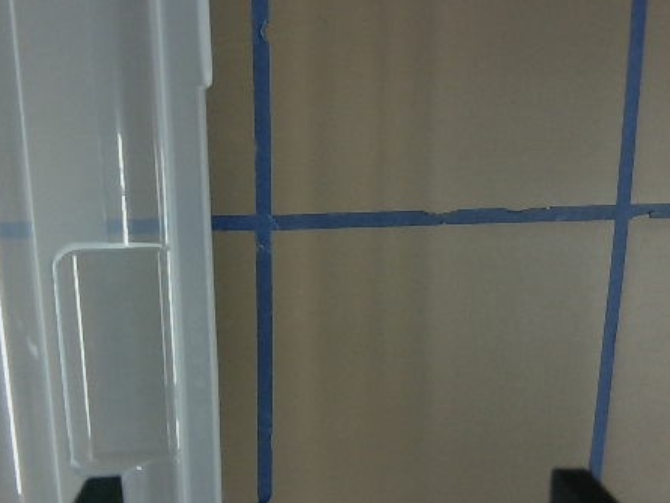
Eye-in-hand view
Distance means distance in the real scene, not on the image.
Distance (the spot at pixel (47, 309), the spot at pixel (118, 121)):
12.4 cm
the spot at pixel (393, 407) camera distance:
48.2 cm
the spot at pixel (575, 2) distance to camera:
43.8 cm
